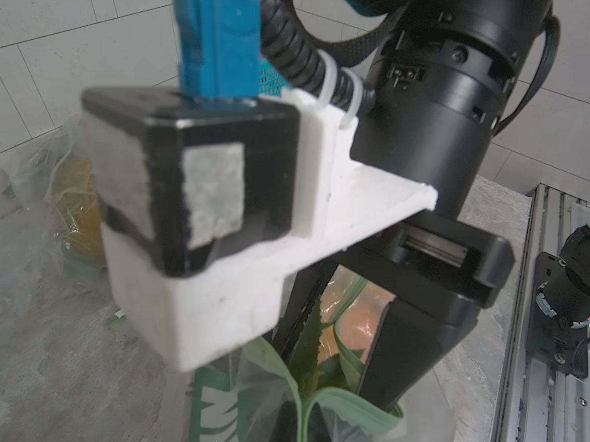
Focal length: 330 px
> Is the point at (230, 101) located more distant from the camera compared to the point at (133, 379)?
No
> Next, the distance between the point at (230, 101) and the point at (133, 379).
39.0 cm
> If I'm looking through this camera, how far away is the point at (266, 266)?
7.2 cm
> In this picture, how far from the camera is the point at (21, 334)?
38.8 cm
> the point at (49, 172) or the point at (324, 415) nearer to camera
The point at (324, 415)
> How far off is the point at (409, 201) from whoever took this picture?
10.2 cm
